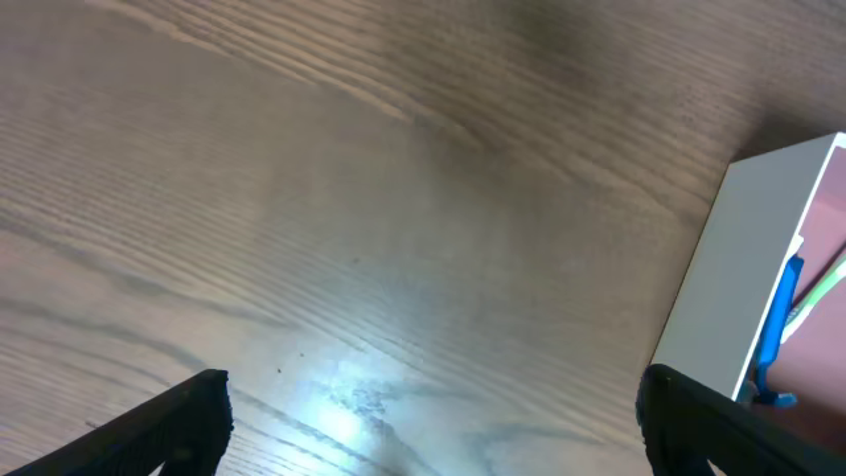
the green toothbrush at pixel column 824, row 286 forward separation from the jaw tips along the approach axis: 8.2 in
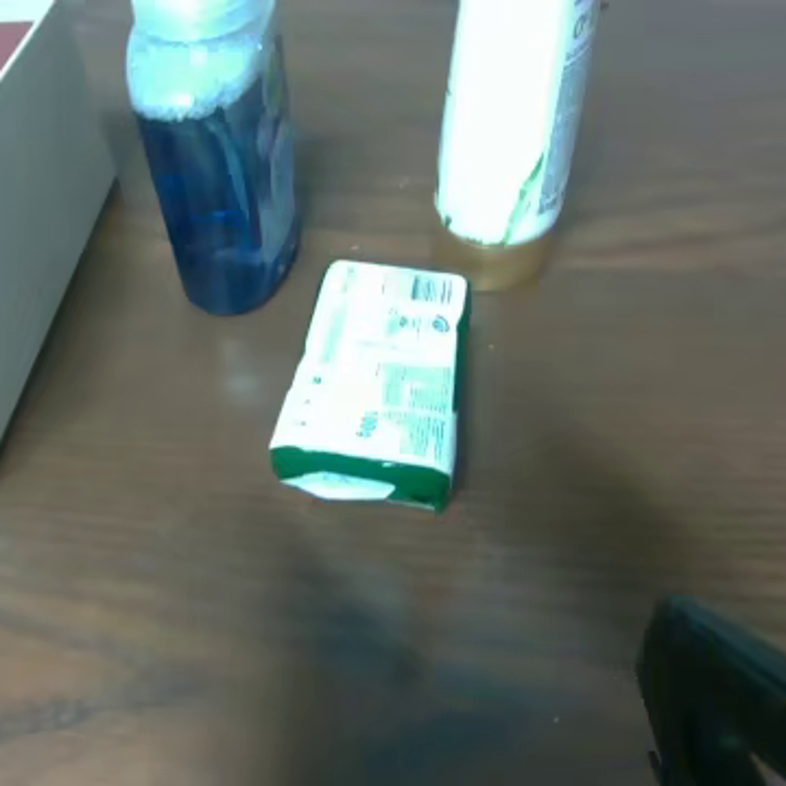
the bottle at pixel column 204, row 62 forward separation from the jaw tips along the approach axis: 6.5 in
